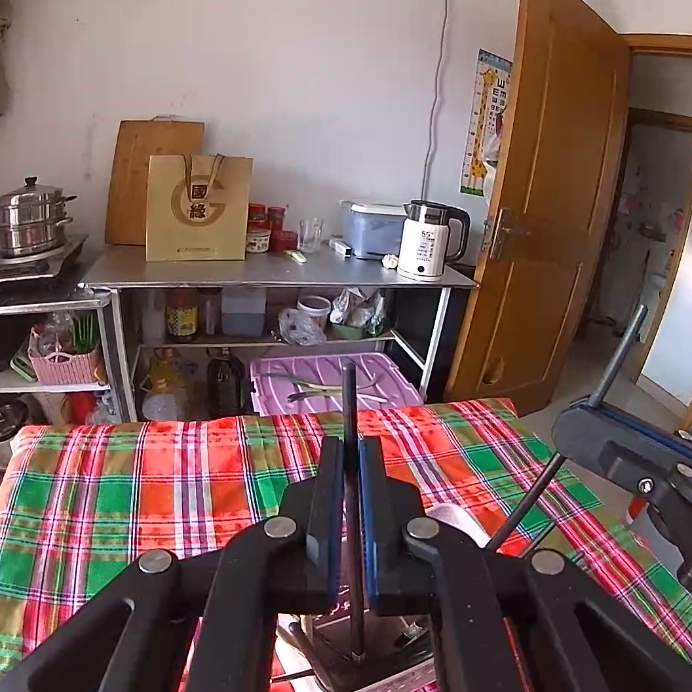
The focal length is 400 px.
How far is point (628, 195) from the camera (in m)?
2.772
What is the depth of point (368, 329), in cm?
159.5
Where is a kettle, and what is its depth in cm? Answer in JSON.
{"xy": [425, 229], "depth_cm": 116.5}
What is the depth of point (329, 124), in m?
1.338
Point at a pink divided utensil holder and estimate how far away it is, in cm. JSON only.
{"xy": [61, 368], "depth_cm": 91.7}
